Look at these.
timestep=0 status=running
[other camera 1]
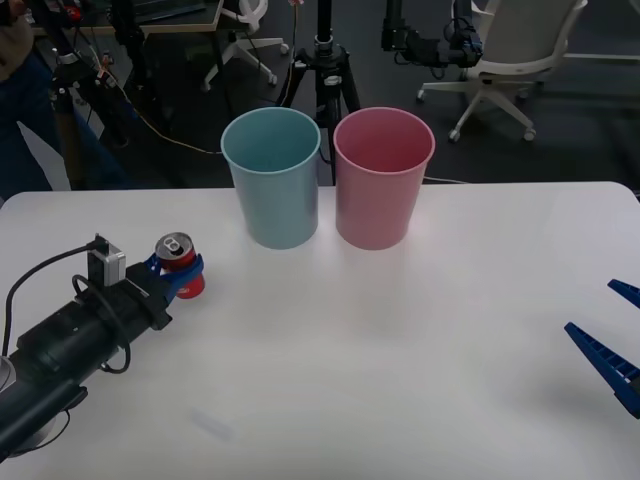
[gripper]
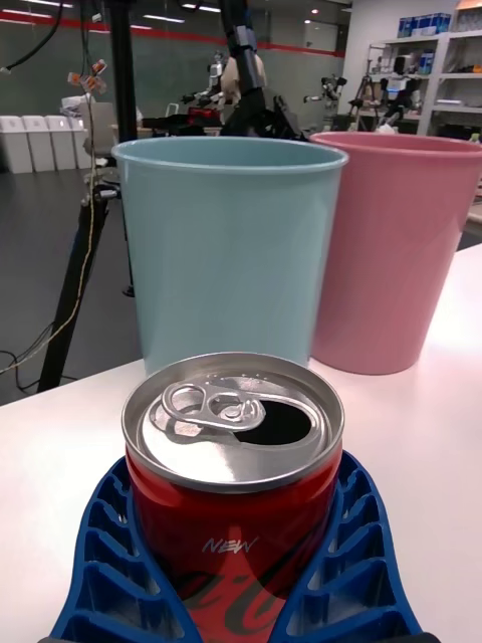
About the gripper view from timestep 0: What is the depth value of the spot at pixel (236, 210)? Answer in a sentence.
That's 223 millimeters.
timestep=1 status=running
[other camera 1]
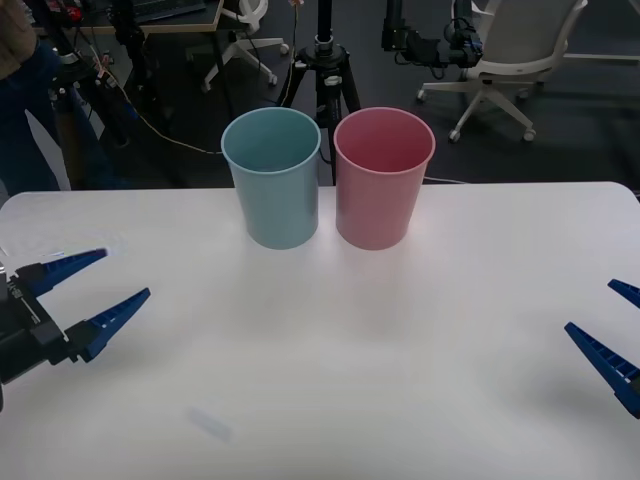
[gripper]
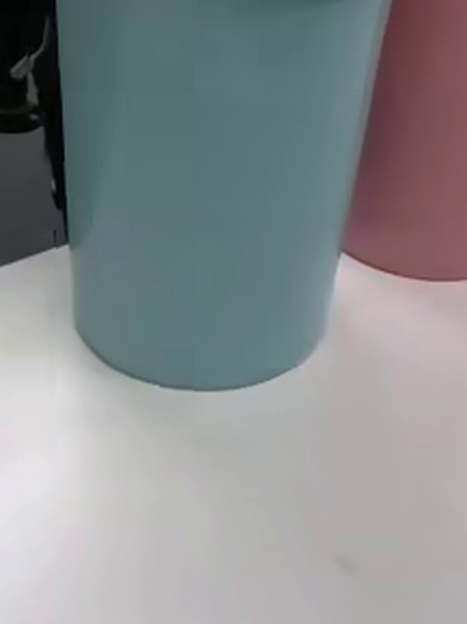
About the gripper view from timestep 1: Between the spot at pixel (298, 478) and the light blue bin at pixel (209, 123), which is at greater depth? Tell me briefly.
The spot at pixel (298, 478), I'd say.
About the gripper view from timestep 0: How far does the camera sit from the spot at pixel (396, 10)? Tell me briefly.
Close to 6389 millimeters.
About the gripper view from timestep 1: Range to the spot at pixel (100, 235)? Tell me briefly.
415 millimeters.
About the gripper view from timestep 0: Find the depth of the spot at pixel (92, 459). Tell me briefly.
About 315 millimeters.
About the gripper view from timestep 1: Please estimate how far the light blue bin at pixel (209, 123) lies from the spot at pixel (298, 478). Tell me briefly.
Best guess: 176 millimeters.
